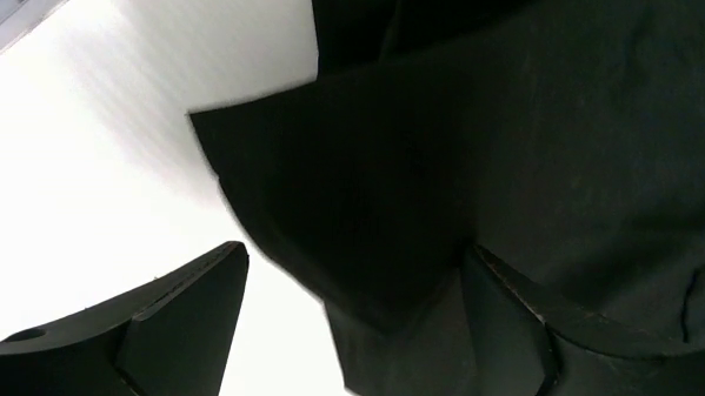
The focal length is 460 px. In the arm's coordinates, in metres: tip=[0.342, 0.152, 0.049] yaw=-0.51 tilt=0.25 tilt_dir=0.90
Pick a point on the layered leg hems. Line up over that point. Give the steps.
Layered leg hems: at (307, 186)
Going straight down, the gripper lands at: (350, 220)
Offset right in the image: about -0.015 m
Offset up in the image: about 0.012 m
Image right, in the arm's axes = (cos(yaw), sin(yaw)) = (cos(-0.51), sin(-0.51)) = (0.873, -0.488)
Image up, in the arm's axes = (-sin(yaw), cos(yaw)) = (0.488, 0.873)
Move = offset right * image right + offset up * image up = -0.015 * (0.873, -0.488) + 0.012 * (0.488, 0.873) = (-0.007, 0.018) m
Goal = tip + move = (0.342, 0.152) + (-0.007, 0.018) = (0.335, 0.170) m
Length of the move = sqrt((-0.007)^2 + 0.018^2) = 0.019 m
Lined up before the move (within 0.02 m)? 0.019 < 0.02, so yes
